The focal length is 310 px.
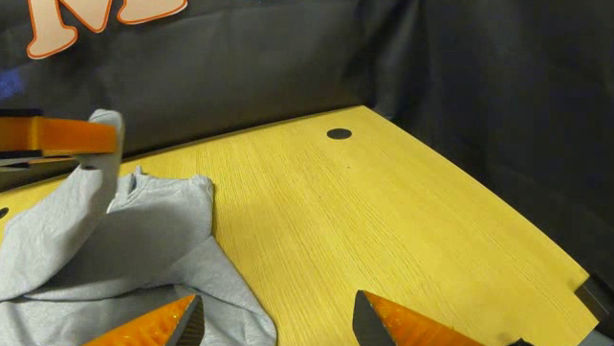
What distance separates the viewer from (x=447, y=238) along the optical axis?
369 millimetres

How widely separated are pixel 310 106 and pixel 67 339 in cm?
73.5

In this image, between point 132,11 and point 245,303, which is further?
point 132,11

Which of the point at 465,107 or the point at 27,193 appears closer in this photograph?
the point at 27,193

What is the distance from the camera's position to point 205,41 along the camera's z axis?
0.596 m

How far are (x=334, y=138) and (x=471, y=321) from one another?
1.574ft

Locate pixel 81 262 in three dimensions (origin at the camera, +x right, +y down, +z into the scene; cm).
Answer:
(-28.9, 13.4, 30.5)

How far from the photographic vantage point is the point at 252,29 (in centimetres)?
62.5

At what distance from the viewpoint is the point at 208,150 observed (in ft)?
2.078

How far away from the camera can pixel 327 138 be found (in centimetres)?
64.5

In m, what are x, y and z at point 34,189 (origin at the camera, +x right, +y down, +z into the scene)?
(-0.670, 0.046, 0.539)

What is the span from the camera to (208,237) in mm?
375

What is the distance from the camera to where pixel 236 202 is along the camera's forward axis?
1.523 ft

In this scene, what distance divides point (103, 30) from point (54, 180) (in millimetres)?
428

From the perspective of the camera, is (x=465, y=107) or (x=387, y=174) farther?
(x=465, y=107)

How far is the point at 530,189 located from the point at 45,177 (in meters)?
1.284

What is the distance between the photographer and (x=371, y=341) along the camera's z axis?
117mm
